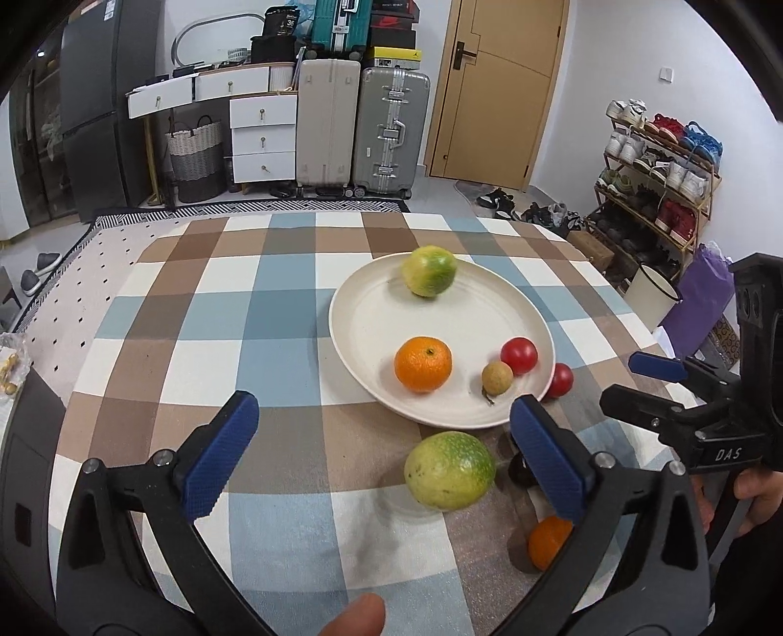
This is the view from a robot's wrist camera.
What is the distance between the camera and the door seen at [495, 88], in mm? It's about 1744 millimetres away.
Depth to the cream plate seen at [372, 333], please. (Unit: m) Roughly 0.285 metres.
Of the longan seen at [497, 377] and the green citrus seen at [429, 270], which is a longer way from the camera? The green citrus, by depth.
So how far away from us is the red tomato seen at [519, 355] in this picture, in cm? I'd say 25.2 centimetres.
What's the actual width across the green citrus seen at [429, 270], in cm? About 5.9 centimetres across.
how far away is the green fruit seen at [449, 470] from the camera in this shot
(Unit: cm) Its depth is about 15.1 centimetres.
